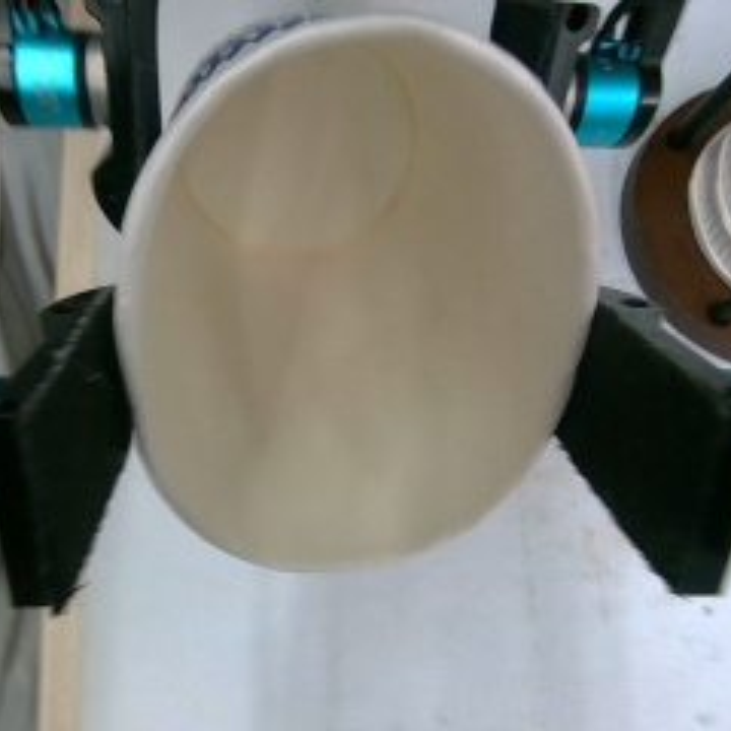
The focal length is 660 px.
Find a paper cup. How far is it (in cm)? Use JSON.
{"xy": [357, 284], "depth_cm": 12.9}
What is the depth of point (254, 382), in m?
0.111
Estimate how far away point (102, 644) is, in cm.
20.5
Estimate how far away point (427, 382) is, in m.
0.111
